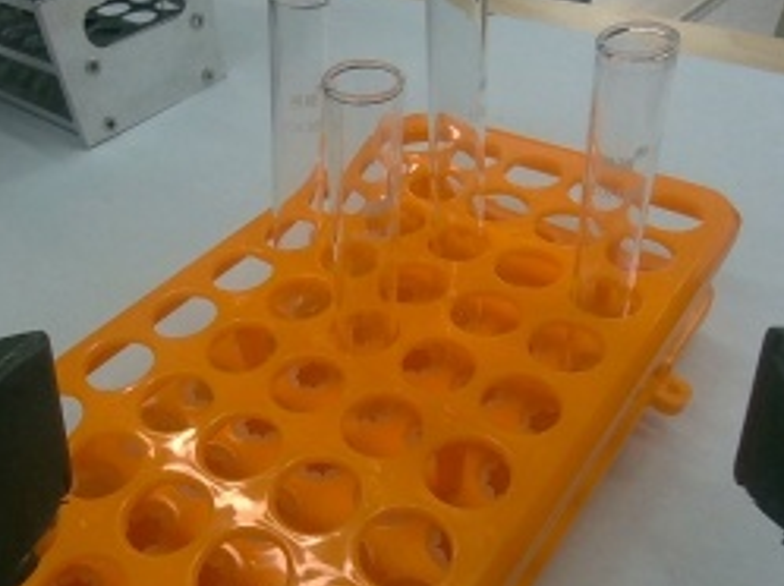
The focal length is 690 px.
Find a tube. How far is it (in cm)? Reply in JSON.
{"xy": [637, 45], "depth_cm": 13.1}
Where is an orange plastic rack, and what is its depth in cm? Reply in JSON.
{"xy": [325, 499], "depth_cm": 14.7}
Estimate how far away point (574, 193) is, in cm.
21.6
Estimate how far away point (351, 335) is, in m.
0.174
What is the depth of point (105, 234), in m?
0.303
